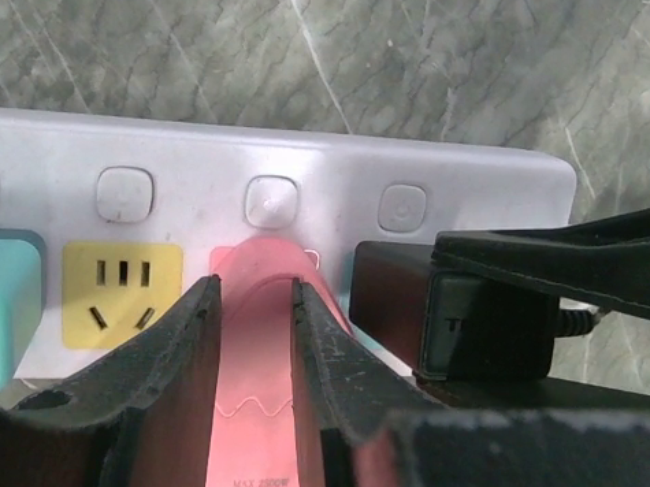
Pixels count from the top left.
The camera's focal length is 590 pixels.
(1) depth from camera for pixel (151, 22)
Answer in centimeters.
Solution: 17.8cm
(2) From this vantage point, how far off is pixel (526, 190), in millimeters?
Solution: 196mm
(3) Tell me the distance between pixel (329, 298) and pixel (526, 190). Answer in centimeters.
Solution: 7.8cm
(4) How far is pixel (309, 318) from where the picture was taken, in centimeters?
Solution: 11.2cm
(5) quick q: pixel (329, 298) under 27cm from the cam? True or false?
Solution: true
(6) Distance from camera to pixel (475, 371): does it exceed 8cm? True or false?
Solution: true
